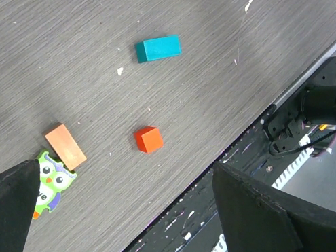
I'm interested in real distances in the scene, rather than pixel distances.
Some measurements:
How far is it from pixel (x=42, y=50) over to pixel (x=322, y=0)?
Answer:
47.6 cm
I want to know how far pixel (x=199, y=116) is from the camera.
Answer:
43.3 cm
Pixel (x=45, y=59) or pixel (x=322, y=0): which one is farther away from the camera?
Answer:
Pixel (x=322, y=0)
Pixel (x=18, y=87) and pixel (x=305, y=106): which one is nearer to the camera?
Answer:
Pixel (x=18, y=87)
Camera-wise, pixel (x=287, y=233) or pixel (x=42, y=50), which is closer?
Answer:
Pixel (x=287, y=233)
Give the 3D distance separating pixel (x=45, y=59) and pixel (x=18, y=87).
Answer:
4.3 cm
